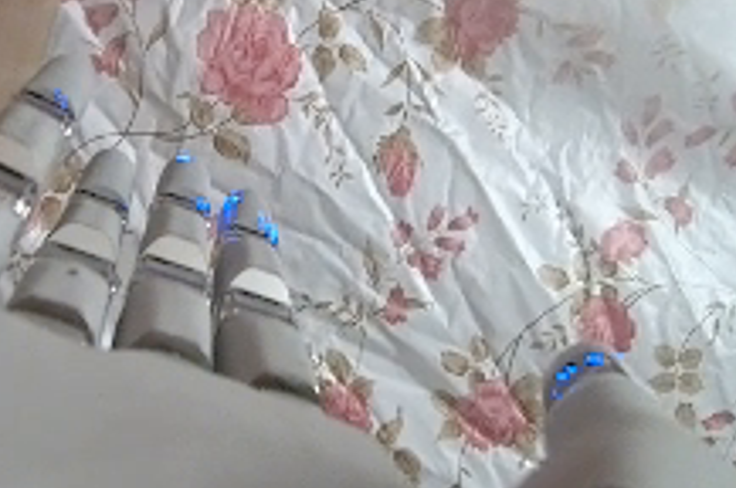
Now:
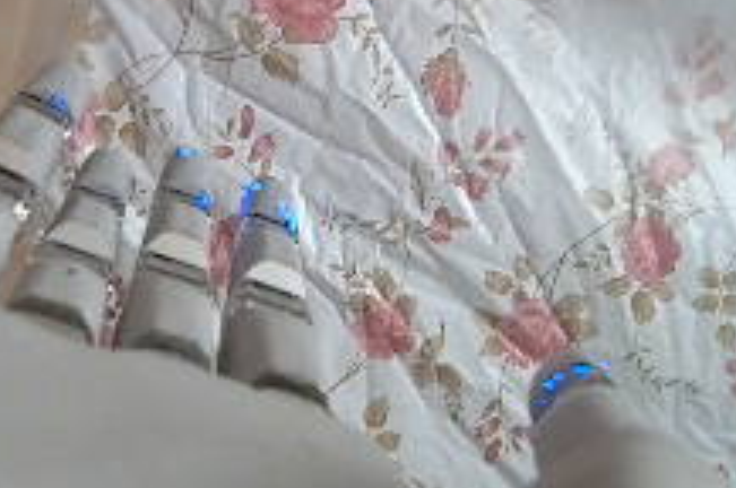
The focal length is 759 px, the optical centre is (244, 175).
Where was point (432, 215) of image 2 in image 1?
[387, 295]
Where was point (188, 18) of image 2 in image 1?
[137, 99]
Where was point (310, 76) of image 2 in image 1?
[261, 156]
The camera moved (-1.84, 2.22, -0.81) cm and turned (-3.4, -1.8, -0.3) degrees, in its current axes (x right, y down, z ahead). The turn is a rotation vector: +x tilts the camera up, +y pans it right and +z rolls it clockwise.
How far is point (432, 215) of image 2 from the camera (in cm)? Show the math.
In image 1: (387, 295)
Lens distortion: small, but non-square pixels can throw off triangulation
Depth ≈ 56.5 cm
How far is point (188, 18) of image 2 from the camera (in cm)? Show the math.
In image 1: (137, 99)
Lens distortion: small, but non-square pixels can throw off triangulation
Depth ≈ 54.6 cm
